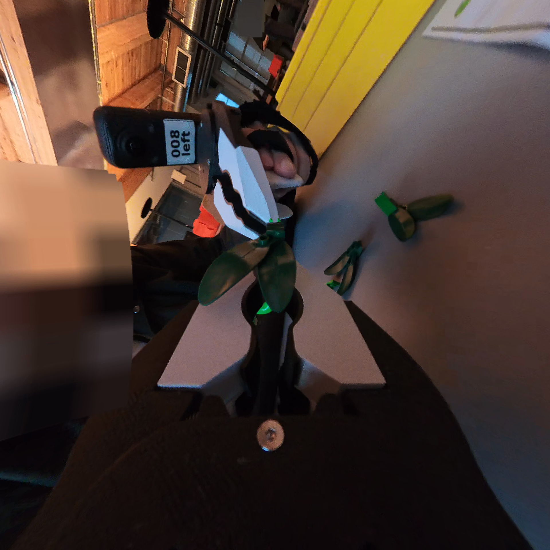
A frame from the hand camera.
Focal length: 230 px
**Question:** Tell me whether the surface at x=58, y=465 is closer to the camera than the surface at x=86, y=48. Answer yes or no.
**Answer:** Yes.

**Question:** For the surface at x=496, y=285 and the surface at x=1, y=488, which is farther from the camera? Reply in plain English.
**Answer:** The surface at x=1, y=488, I'd say.

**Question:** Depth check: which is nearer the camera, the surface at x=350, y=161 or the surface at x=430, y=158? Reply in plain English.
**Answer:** The surface at x=430, y=158 is closest.

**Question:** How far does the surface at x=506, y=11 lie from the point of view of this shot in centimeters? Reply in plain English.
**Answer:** It's 15.7 cm away.

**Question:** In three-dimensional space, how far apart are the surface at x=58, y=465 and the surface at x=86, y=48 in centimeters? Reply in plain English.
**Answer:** Around 426.4 cm, point to point.

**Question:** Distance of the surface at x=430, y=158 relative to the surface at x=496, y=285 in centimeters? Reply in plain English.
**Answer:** Roughly 11.3 cm.

